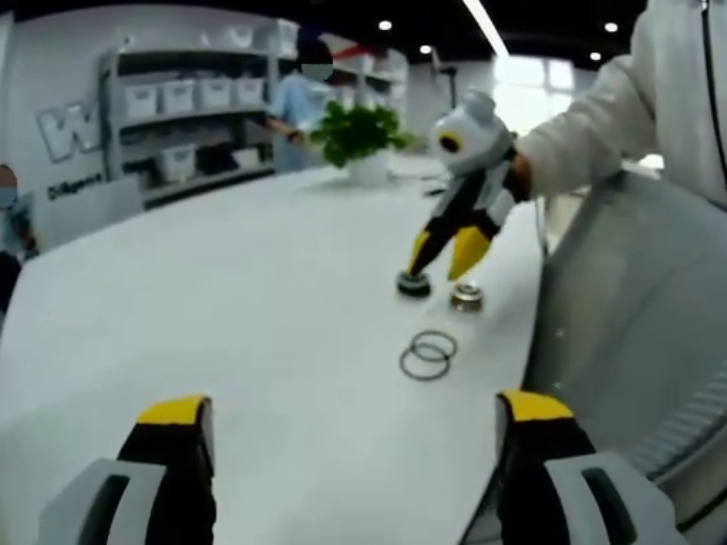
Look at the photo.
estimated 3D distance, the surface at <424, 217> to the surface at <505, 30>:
467 cm
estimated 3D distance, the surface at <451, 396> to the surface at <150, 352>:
30 cm
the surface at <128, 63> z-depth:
132 cm
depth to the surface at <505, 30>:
307 cm
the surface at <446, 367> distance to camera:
25 cm
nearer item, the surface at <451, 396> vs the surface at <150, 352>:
the surface at <451, 396>
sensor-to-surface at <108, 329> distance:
28 cm
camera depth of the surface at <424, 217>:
66 cm
